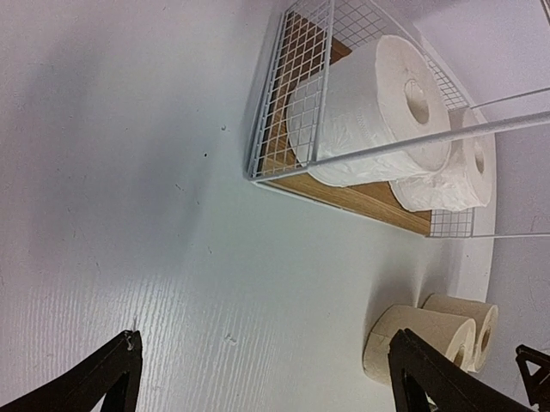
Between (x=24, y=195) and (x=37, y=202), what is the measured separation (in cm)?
1.1

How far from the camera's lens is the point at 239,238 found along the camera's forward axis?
0.237m

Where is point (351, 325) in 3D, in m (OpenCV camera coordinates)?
(0.097, 0.142, 0.304)

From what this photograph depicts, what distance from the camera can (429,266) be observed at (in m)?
0.401

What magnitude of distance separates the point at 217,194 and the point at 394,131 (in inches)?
5.46

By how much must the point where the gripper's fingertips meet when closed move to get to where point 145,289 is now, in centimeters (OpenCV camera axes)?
(-8.8, 1.2, 10.2)

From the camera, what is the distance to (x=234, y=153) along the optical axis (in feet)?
0.780

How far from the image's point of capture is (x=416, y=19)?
17.91 inches

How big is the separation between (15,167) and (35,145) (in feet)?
0.071

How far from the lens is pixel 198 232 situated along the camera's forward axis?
0.219 meters

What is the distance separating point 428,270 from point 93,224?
442 mm

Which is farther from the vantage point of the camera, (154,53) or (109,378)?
(154,53)

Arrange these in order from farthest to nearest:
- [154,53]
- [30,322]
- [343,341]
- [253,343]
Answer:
[343,341] → [253,343] → [154,53] → [30,322]

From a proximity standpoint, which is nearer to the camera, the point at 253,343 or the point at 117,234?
the point at 117,234

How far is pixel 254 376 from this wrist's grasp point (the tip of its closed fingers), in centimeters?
18.1

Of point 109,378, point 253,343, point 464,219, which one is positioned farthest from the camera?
point 464,219

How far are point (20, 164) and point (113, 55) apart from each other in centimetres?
10.7

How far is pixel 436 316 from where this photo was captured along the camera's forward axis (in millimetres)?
283

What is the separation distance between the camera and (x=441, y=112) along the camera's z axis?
214 millimetres

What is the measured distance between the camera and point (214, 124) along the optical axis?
0.752 ft

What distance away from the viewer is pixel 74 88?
0.171 m

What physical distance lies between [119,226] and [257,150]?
0.125 m

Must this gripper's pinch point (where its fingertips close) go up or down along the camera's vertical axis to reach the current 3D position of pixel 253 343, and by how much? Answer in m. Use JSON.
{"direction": "down", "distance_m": 0.074}

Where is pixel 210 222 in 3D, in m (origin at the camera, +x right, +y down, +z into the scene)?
(-0.043, 0.017, 0.225)

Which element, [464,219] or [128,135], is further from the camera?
[464,219]

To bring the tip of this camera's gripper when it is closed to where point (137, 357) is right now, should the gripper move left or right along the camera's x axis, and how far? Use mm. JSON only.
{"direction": "left", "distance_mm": 47}

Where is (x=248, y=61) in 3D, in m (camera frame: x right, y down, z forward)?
(-0.016, -0.129, 0.249)
